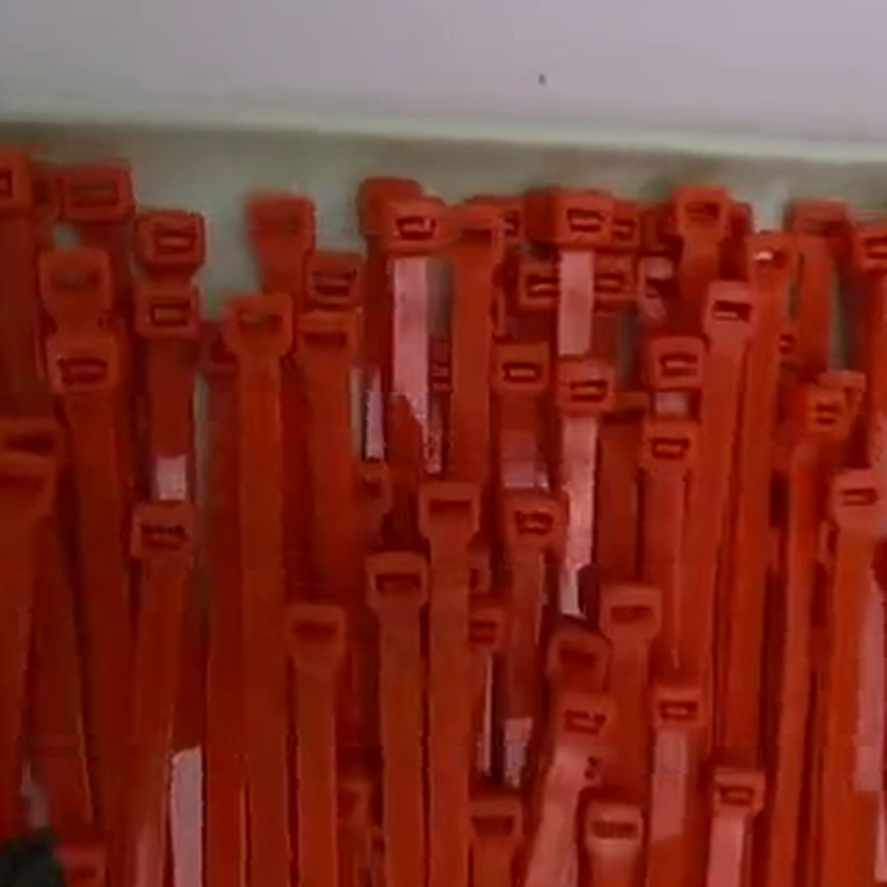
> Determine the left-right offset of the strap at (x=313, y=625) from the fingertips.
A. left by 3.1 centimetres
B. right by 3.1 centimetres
A
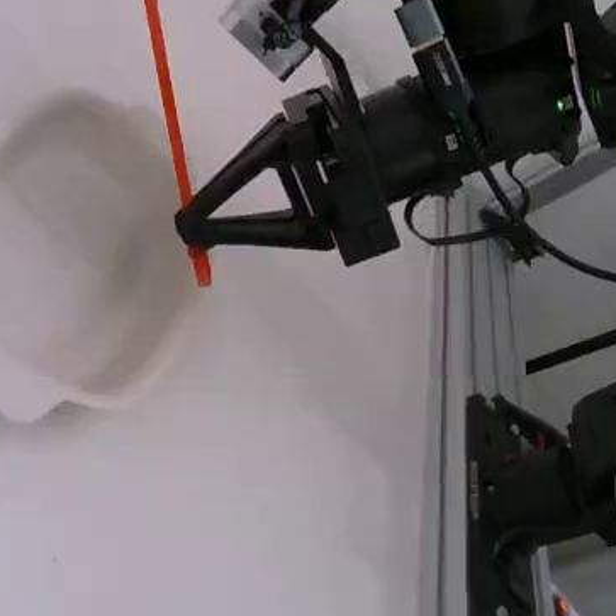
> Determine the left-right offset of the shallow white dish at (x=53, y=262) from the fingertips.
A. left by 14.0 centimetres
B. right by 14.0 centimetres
A
